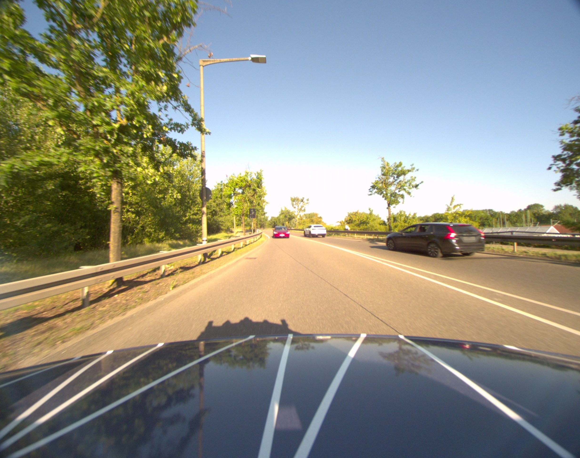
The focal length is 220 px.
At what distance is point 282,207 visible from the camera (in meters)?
77.4

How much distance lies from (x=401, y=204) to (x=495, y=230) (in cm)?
1249

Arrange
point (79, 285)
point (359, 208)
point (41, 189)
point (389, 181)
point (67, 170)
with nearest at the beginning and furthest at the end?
1. point (79, 285)
2. point (67, 170)
3. point (41, 189)
4. point (389, 181)
5. point (359, 208)

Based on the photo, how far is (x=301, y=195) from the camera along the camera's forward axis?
51.4 metres

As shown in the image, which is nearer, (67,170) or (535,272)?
(67,170)

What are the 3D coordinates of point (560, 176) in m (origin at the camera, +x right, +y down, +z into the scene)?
(10.74, -2.07, 8.45)

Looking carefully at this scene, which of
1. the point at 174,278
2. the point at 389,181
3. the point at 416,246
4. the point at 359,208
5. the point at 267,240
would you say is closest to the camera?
the point at 174,278

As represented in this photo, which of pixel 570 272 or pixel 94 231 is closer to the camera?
pixel 570 272

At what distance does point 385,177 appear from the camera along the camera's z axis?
19.7 meters

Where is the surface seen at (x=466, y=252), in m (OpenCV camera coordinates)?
(6.13, 0.80, 7.45)

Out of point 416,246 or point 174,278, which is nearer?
point 174,278

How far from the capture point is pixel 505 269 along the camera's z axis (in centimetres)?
708

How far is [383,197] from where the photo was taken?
1893 cm

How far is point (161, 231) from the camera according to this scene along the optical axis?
14.9 metres

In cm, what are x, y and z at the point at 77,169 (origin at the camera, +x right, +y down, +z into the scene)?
(-417, -117, 425)

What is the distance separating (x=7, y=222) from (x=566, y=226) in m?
24.8

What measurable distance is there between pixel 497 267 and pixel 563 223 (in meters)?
7.27

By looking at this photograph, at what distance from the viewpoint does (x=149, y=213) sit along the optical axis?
47.3 feet

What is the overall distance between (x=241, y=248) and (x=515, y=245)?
40.5 feet

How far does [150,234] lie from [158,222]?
971mm

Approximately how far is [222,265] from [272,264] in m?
2.06

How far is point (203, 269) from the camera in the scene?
7.77 metres

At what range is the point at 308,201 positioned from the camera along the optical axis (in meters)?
54.4
